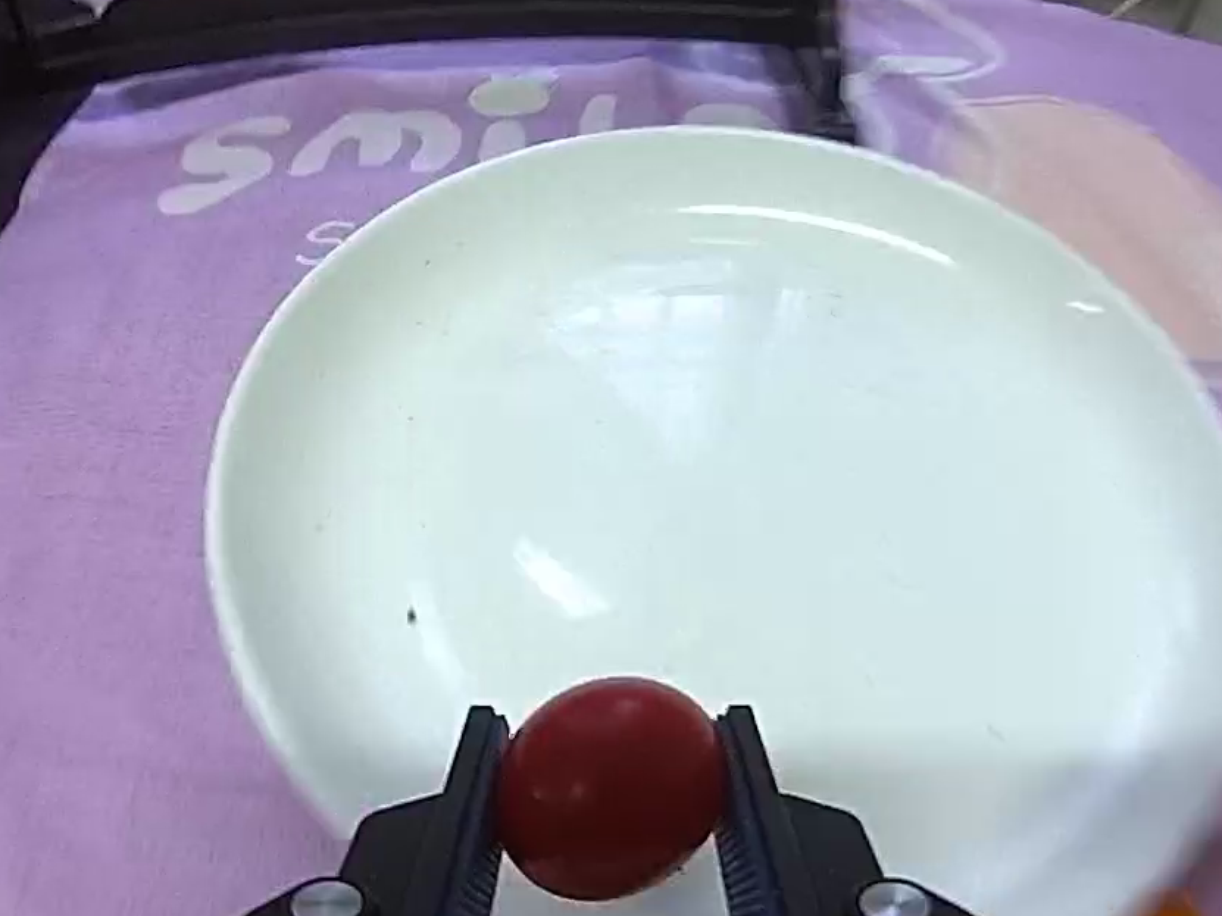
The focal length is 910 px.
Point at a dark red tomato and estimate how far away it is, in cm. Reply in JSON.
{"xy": [615, 777], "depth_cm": 10.2}
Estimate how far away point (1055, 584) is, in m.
0.207
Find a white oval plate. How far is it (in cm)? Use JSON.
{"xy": [785, 425], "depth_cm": 23.7}
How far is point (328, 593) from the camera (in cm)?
19.2
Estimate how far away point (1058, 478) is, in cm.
22.8
